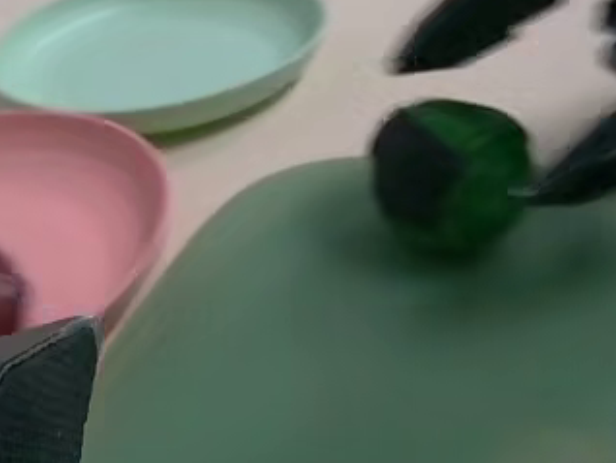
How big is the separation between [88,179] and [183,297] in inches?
3.93

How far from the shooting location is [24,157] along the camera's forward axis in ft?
1.217

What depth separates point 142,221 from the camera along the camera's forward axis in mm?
315

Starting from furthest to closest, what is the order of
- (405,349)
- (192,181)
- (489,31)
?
(192,181)
(489,31)
(405,349)

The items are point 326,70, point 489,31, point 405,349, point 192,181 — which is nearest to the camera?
point 405,349

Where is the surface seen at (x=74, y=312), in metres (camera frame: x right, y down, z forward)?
(-0.087, 0.030, 0.282)

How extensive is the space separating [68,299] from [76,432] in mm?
209

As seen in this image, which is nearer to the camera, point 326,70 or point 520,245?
point 520,245

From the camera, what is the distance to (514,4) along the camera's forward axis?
28.5cm

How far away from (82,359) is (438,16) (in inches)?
8.99

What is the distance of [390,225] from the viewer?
0.281 m

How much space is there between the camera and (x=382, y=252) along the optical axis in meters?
0.291

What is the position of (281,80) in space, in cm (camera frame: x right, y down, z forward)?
(-1.4, -7.9, 40.7)

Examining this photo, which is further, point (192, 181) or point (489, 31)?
point (192, 181)

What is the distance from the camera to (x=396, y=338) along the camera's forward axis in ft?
0.831

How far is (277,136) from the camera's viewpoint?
379 millimetres

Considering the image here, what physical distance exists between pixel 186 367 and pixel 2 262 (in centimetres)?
7.0

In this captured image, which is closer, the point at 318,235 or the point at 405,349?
the point at 405,349

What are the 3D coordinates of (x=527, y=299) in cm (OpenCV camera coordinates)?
(7.4, 2.3, 26.1)

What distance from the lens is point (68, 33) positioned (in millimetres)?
499

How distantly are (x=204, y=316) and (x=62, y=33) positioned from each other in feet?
0.985

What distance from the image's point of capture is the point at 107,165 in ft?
1.159

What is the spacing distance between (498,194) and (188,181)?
15.5cm
